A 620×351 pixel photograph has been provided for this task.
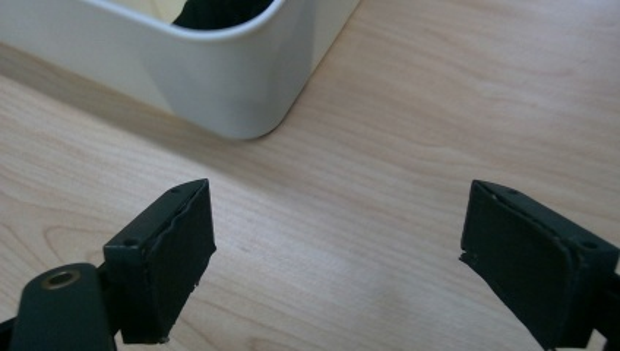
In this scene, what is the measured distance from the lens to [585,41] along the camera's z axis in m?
0.219

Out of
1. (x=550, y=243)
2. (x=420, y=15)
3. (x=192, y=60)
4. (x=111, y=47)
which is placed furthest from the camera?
(x=420, y=15)

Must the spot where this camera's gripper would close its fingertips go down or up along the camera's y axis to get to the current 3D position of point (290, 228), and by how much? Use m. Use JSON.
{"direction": "down", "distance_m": 0.020}

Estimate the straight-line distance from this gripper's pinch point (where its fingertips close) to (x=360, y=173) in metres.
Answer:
0.062

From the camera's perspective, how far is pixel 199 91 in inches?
5.59

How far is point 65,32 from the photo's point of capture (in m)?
0.152

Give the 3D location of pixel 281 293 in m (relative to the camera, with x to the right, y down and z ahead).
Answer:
(-0.013, 0.053, 0.143)

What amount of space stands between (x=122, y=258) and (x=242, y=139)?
0.125 metres

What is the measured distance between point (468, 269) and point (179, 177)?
15.3cm

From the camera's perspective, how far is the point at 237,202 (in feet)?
0.539

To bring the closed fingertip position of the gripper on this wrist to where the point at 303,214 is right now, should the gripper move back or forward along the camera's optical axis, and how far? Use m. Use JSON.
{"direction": "forward", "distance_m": 0.048}

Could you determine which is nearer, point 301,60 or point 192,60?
point 192,60

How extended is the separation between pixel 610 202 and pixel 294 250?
16.4 centimetres

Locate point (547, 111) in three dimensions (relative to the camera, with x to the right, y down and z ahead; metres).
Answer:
(0.144, -0.038, 0.191)

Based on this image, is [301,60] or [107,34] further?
[301,60]

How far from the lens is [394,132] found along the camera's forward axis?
0.184 metres

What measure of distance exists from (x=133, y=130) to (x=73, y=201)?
0.049 m

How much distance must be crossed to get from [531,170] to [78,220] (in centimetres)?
24.0

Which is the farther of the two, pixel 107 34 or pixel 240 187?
pixel 240 187

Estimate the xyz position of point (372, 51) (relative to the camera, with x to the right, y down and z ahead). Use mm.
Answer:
(43, -84, 215)

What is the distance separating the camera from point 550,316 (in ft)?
0.225

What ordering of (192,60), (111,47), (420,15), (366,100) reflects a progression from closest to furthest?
(192,60) → (111,47) → (366,100) → (420,15)

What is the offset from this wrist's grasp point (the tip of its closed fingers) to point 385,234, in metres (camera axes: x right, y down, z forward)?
(0.028, 0.023, 0.043)

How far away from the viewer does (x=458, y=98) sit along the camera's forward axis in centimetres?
19.6

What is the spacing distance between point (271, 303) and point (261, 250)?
0.96 inches

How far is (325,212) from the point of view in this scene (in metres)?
0.161

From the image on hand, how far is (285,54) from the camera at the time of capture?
0.479 feet
